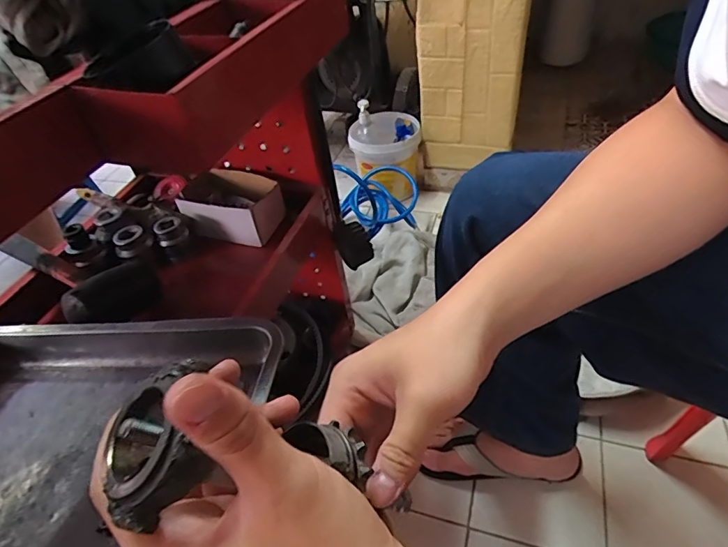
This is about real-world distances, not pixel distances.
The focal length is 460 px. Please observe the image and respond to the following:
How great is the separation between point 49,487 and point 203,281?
0.321m

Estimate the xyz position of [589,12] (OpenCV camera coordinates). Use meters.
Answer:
(0.806, -0.931, 1.651)

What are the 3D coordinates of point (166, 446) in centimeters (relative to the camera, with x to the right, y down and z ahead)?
(-6.8, 5.9, 15.8)

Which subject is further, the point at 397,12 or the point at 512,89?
the point at 397,12

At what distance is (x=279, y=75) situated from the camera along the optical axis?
0.394 meters

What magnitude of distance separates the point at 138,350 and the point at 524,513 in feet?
2.050

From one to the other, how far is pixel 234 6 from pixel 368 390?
35.4 centimetres

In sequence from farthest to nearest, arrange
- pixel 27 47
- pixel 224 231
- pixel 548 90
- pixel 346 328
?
1. pixel 548 90
2. pixel 346 328
3. pixel 224 231
4. pixel 27 47

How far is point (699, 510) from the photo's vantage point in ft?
2.363

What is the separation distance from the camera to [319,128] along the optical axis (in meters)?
0.643

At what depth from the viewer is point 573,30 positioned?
5.511 feet

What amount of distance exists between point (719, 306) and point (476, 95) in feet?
3.018

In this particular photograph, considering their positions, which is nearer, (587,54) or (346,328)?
(346,328)

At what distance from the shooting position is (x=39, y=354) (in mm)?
511

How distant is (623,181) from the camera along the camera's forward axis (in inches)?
12.94

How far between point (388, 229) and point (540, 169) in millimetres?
791

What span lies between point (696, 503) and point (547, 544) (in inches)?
9.91

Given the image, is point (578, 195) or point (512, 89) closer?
point (578, 195)

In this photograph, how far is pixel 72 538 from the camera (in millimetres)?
377

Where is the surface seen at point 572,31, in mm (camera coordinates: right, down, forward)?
(760, -882, 1682)

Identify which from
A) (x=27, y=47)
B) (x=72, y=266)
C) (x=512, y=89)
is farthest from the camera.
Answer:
(x=512, y=89)

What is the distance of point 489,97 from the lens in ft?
3.744

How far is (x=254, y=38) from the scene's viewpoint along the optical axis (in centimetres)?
33.8
